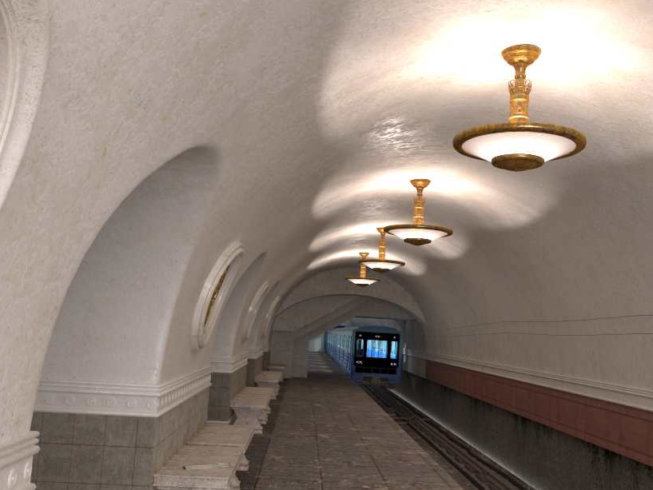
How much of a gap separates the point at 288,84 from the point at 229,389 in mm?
7952

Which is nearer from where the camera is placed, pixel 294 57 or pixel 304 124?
pixel 294 57

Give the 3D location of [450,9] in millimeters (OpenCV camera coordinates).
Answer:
(818, -1551, 4683)

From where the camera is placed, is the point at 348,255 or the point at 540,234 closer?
the point at 540,234

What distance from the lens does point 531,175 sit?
8715 millimetres

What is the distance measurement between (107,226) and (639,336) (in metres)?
6.83

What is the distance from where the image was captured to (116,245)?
5642 millimetres

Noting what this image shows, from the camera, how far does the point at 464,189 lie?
10465mm

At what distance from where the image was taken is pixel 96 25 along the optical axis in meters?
2.34

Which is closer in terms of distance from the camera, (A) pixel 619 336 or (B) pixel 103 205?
(B) pixel 103 205

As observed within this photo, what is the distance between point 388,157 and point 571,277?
3.76m

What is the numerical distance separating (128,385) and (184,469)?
91 centimetres

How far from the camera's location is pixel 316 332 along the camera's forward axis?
26745 millimetres

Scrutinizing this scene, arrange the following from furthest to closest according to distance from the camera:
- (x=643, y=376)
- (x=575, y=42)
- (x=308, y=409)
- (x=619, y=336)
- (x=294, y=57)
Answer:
(x=308, y=409) > (x=619, y=336) > (x=643, y=376) > (x=575, y=42) > (x=294, y=57)

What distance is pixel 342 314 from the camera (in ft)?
88.1

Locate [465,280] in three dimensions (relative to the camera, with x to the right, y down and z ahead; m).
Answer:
(3.23, 0.82, 16.35)

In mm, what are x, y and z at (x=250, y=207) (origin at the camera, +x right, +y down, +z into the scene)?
(-736, -364, 6920)

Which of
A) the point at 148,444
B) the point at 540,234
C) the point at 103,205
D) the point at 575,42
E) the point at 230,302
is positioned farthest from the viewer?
the point at 230,302

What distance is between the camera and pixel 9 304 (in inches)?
104

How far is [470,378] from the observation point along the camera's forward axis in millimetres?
18389

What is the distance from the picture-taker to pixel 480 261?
14.2m

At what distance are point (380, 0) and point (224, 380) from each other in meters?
8.61

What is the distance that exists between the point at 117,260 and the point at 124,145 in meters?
2.73
